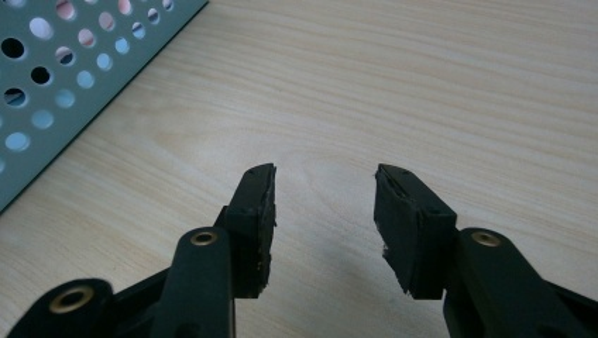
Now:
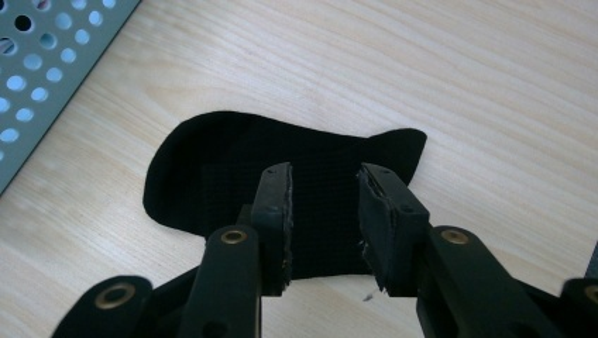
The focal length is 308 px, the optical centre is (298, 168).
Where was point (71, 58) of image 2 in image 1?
[68, 102]
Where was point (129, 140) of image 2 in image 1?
[126, 197]
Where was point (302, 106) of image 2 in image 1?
[352, 138]
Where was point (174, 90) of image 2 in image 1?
[189, 135]
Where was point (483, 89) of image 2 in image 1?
[572, 101]
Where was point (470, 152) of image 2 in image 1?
[594, 173]
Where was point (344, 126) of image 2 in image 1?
[412, 156]
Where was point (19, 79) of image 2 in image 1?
out of view
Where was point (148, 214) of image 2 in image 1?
hidden
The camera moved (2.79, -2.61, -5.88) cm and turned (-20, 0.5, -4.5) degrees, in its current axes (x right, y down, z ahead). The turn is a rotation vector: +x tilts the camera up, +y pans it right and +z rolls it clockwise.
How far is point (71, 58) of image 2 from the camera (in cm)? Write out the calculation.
Same point in image 1: (68, 102)
Lens distortion: small
Without the rotation = (68, 102) rotated by (20, -0.5, 4.5) degrees = (36, -49)
Shift in y = -49 − 58 = -107 px
Pixels from centre = -49 − 168 = -217 px
Depth = (focal length × move down − pixels from centre × move ahead) / shift = (308 × (-2.61) − (-217) × (-5.88)) / (-107) = (-803.88 − 1275.96) / (-107) = -2079.84 / (-107) = 19.4 cm
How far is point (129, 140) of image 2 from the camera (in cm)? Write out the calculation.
Same point in image 1: (126, 197)
Lens distortion: small
Without the rotation = (126, 197) rotated by (20, -0.5, 4.5) degrees = (119, 73)
Shift in y = 73 − 140 = -67 px
Pixels from centre = 73 − 168 = -95 px
Depth = (focal length × move down − pixels from centre × move ahead) / shift = (308 × (-2.61) − (-95) × (-5.88)) / (-67) = (-803.88 − 558.6) / (-67) = -1362.48 / (-67) = 20.3 cm
